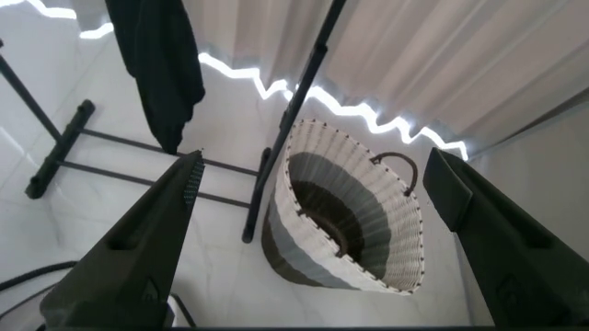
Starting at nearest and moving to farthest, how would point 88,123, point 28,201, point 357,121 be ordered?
point 28,201
point 88,123
point 357,121

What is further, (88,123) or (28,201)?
(88,123)

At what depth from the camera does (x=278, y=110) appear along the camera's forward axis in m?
1.393

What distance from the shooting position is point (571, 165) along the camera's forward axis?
3.342 ft

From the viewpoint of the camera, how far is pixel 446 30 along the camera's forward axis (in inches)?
43.65

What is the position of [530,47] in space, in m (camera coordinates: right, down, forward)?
(0.903, -0.442, 1.097)

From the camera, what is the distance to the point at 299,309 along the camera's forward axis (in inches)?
40.68

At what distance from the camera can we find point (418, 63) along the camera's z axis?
1251 mm

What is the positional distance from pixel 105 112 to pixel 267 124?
0.656m

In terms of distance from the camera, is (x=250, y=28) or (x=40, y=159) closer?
(x=40, y=159)

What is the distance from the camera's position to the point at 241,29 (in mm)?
1257

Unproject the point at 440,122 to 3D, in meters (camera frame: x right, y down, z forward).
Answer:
(0.769, -0.216, 1.516)

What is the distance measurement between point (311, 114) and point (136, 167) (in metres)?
0.801

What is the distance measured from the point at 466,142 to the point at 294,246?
1254 millimetres

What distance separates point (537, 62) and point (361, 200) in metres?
0.907

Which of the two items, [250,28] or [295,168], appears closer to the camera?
[295,168]

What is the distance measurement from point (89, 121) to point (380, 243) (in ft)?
3.814

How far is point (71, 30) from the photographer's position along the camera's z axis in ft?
4.216

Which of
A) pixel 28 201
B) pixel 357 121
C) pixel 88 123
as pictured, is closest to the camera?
pixel 28 201

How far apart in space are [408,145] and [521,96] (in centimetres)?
51.9

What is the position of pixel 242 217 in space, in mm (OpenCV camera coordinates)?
(-185, 201, 1135)

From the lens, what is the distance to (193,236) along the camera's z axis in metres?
1.059

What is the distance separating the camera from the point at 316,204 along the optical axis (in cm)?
111.8
